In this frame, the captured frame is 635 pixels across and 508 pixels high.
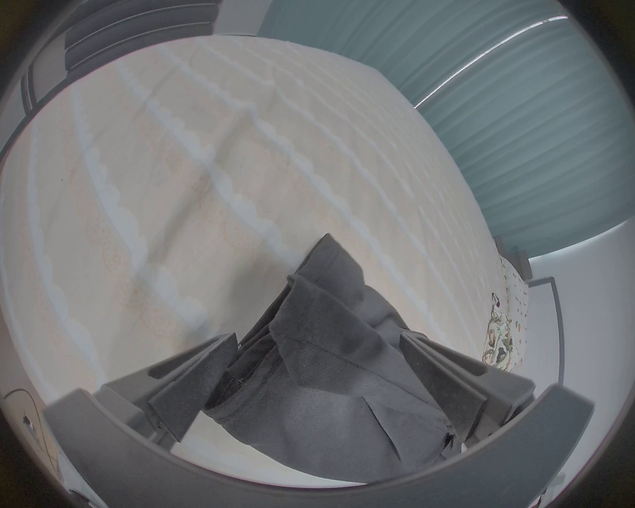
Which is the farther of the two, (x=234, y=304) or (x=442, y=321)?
(x=442, y=321)

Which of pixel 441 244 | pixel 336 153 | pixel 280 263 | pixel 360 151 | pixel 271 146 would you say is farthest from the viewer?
pixel 441 244

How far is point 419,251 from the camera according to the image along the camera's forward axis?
9.00 inches

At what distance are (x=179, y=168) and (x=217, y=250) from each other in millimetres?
73

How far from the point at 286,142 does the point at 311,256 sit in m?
0.122

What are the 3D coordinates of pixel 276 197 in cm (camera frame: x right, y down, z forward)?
(-3.3, -4.7, 13.6)

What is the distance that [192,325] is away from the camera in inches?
3.39

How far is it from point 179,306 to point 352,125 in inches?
12.45

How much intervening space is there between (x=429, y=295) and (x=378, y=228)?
133mm

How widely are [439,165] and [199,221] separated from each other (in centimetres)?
66.8

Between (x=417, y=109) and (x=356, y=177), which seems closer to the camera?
(x=356, y=177)

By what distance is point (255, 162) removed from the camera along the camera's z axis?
0.133 metres

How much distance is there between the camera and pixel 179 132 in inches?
4.09

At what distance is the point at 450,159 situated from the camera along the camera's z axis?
0.695 meters

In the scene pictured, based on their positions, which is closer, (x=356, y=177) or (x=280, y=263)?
(x=280, y=263)

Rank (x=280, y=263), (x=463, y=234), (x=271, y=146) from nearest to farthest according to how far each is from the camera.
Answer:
(x=280, y=263) < (x=271, y=146) < (x=463, y=234)

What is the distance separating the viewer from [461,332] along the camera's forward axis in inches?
10.28

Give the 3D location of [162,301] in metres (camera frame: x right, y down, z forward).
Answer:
(-0.094, 0.029, 0.080)

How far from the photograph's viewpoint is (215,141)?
0.118 metres

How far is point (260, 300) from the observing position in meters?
0.111

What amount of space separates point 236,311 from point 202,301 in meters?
0.023

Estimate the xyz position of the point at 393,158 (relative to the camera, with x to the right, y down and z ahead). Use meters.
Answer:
(0.136, -0.172, 0.268)

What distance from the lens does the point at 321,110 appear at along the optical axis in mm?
207
